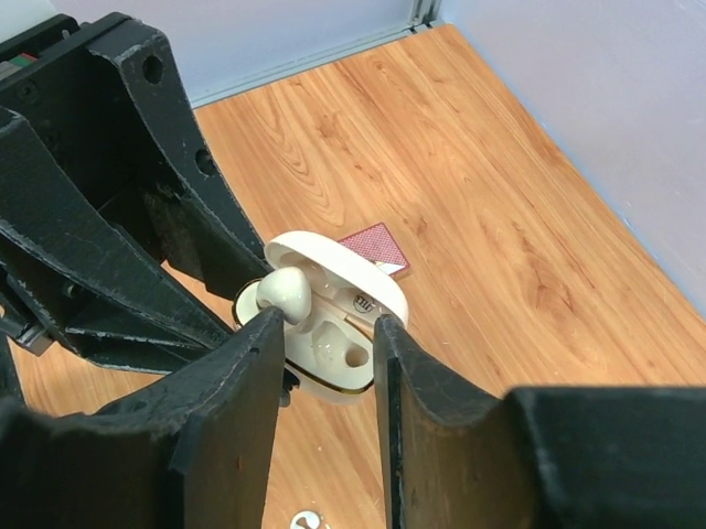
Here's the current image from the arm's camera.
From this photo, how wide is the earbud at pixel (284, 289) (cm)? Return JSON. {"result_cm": 1.7}
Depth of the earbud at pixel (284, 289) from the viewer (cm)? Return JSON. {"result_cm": 14.4}
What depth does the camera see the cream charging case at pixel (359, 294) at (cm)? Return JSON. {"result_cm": 14.6}
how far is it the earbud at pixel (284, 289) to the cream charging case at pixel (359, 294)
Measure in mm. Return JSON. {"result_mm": 23}
